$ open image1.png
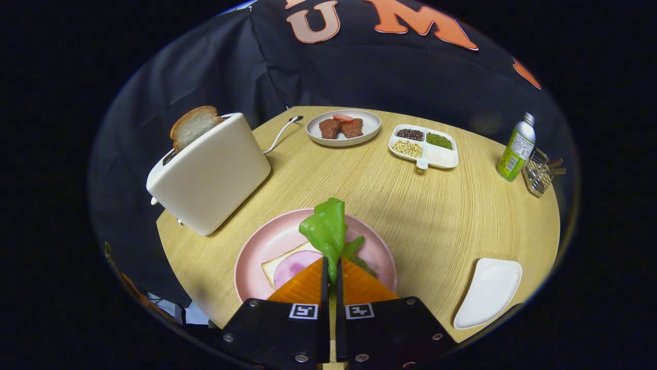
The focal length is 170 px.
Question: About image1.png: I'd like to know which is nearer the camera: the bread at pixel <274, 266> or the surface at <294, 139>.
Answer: The bread at pixel <274, 266>.

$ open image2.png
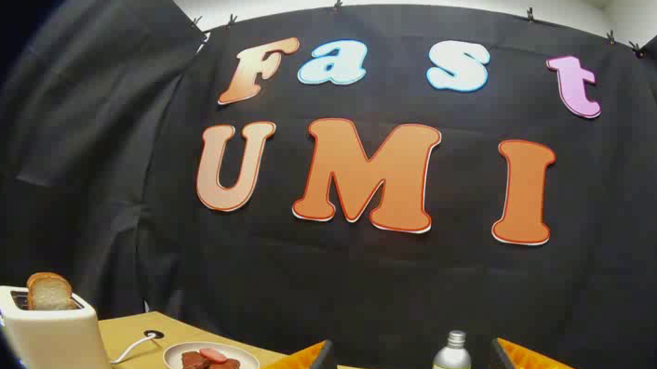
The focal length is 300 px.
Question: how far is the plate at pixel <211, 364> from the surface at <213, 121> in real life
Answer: 932 mm.

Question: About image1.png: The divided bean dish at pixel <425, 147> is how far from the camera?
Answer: 323 mm.

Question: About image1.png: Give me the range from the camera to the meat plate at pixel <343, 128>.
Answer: 419 mm.

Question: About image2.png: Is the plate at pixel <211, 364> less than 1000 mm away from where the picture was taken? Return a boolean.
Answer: True

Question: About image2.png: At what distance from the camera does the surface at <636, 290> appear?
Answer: 446 mm.

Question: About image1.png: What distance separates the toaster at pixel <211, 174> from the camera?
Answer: 216 mm.

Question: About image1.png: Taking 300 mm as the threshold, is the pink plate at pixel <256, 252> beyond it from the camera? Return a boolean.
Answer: False

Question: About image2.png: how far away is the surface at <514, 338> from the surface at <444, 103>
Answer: 757 mm.

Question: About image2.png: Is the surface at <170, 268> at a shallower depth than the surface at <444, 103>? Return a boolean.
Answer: False

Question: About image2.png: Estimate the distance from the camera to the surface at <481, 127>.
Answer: 740 mm.

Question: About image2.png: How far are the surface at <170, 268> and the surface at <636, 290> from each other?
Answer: 1540 mm.

